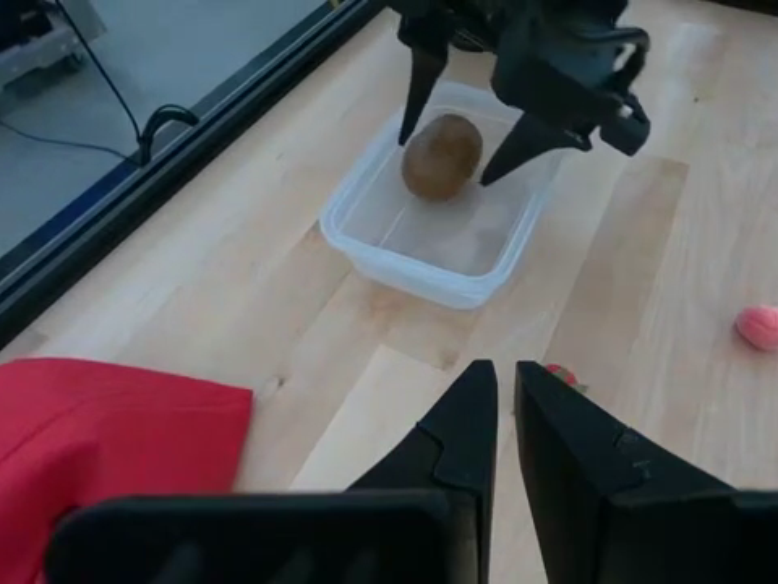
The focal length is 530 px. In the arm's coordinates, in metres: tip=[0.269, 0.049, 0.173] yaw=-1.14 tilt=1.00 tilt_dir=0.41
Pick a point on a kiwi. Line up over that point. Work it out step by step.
Kiwi: at (444, 148)
Spot straight below the gripper: (471, 561)
Error right in the image ≈ -0.018 m
Error up in the image ≈ 0.247 m
Image right, in the arm's axes = (cos(yaw), sin(yaw)) = (cos(-1.14), sin(-1.14)) = (0.418, -0.909)
Image up, in the arm's axes = (-sin(yaw), cos(yaw)) = (0.909, 0.418)
Move = error right × image right + error up × image up = -0.018 × (0.418, -0.909) + 0.247 × (0.909, 0.418) = (0.217, 0.120) m
New position = tip + move = (0.269, 0.049) + (0.217, 0.120) = (0.486, 0.169) m
Distance to move = √(0.217² + 0.120²) = 0.248 m
Already lined up (within 0.02 m)? 0.248 ≥ 0.02, so no
